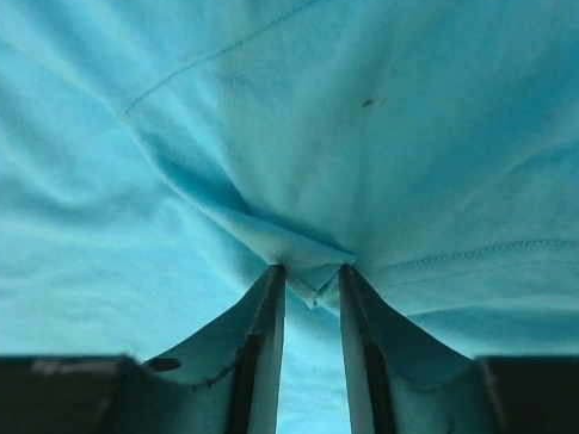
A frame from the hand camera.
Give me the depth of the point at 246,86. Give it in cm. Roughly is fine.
13 cm.
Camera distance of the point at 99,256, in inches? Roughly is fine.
7 in.
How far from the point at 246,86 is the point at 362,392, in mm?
84 mm.
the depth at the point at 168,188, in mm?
152 mm.
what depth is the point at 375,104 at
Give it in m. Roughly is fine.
0.12 m.
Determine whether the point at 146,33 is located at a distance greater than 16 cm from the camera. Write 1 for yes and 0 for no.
0
